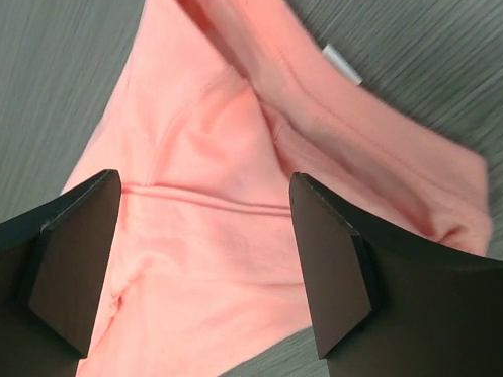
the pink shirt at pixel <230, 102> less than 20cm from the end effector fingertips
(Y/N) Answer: Y
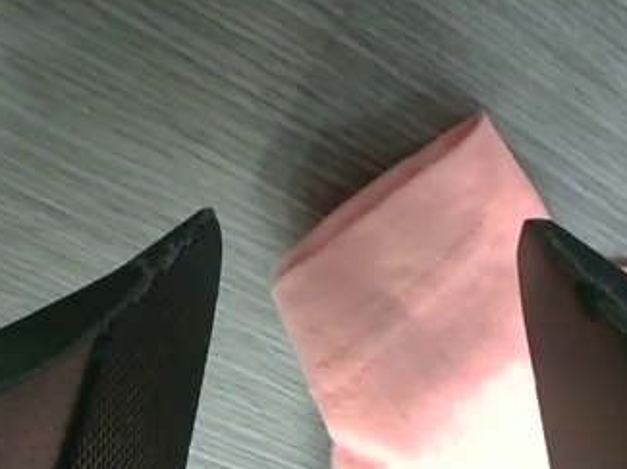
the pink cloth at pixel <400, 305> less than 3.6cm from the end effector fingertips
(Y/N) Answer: Y
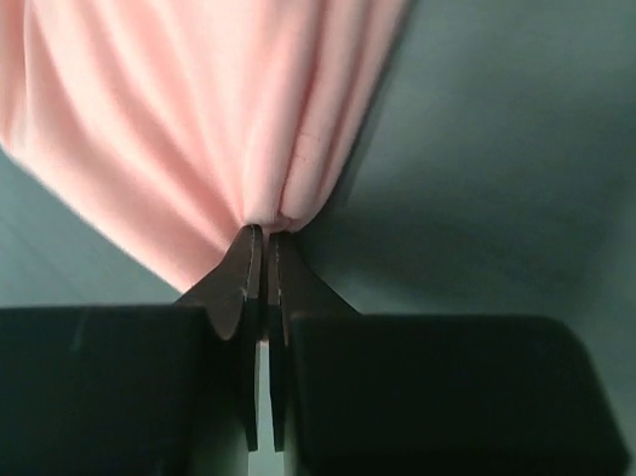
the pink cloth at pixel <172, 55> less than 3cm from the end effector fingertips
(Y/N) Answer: N
